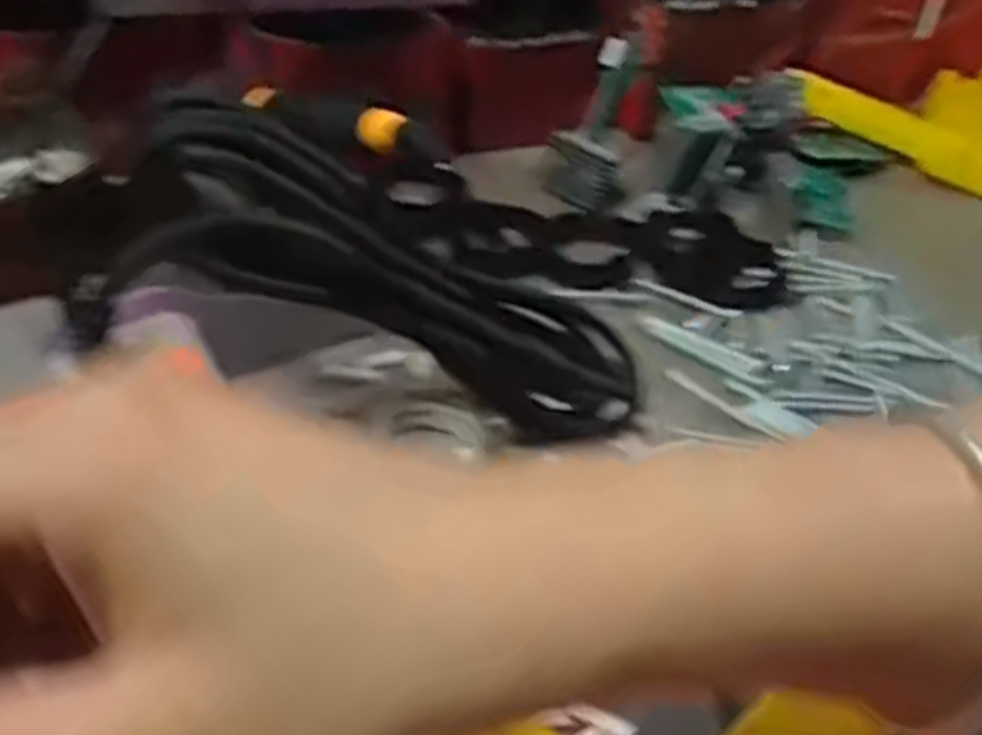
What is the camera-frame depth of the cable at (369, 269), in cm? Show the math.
Opposite edges: (140, 195), (631, 356)
Actual size across the view: about 20.2 cm
Apparent size = sqrt((631 - 140)^2 + (356 - 195)^2) = 517 px
Focal length: about 1020 px
Depth = focal length * actual size / apparent size = 1020 * 20.2 / 517 = 39.9 cm
